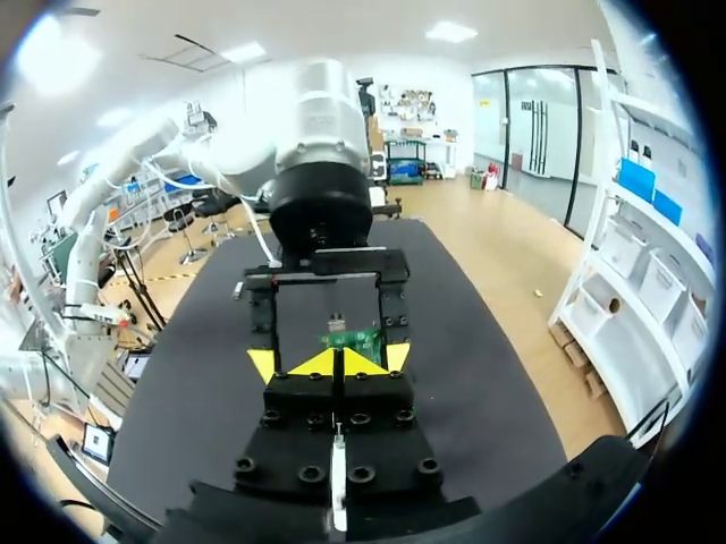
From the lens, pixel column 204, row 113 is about 2.86 meters away.
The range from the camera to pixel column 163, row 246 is 2.73 meters.
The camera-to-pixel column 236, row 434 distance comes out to 0.24 meters.
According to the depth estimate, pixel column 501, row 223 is 2.32 meters from the camera.
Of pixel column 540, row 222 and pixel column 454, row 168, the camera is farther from pixel column 454, row 168.
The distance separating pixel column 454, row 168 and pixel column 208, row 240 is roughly 4.25 meters.
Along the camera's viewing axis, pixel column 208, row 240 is 2.65 meters out.
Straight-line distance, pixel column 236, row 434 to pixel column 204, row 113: 4.38 meters.
